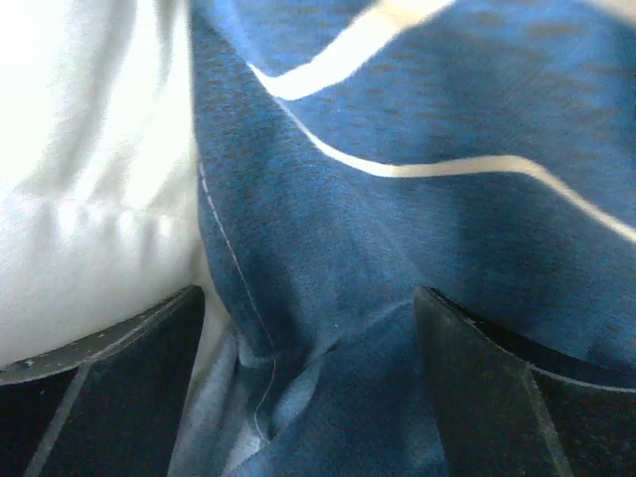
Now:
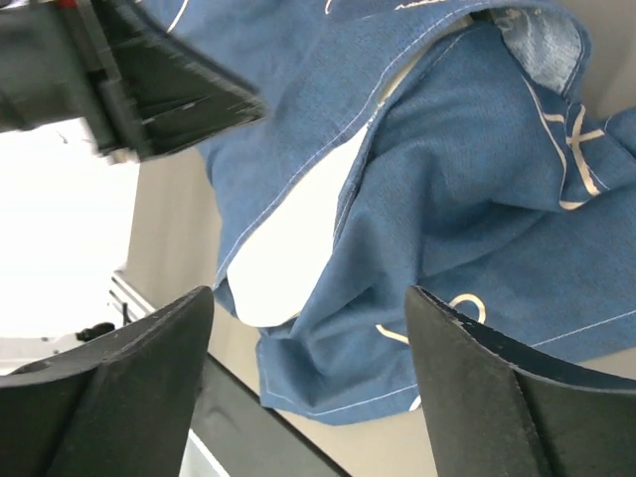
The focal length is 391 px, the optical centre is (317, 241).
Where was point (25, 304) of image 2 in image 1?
out of view
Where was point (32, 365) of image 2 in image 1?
on the gripper
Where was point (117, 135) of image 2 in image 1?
moved
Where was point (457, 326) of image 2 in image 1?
on the gripper
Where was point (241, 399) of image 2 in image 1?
out of view
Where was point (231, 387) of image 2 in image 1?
out of view
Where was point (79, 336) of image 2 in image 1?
out of view
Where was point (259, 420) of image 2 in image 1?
out of view
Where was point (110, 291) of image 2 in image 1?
out of view
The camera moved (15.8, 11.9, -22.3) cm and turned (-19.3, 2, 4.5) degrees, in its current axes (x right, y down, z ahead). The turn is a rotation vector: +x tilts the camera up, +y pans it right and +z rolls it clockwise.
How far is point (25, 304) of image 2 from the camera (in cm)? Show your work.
Same point in image 1: out of view, so can't triangulate
Depth ≈ 74.6 cm
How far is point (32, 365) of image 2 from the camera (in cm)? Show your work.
Same point in image 1: it moves with the camera, so can't triangulate
Depth ≈ 7.6 cm
